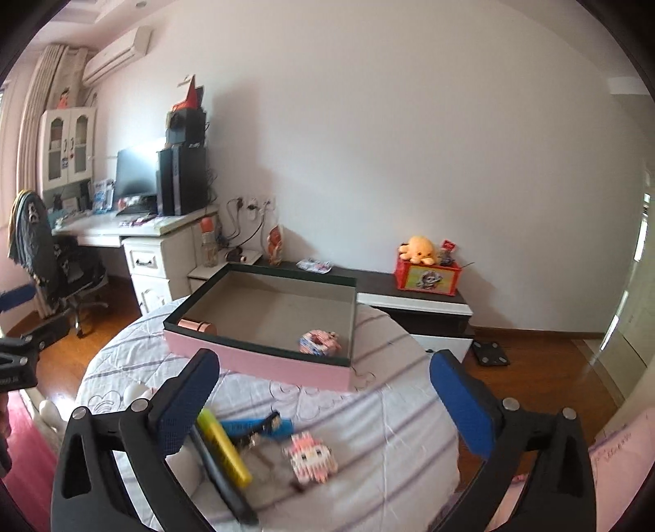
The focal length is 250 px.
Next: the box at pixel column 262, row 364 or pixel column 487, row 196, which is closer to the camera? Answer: The box at pixel column 262, row 364.
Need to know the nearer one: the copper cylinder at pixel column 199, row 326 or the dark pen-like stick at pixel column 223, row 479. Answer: The dark pen-like stick.
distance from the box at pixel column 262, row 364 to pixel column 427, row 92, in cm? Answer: 149.4 centimeters.
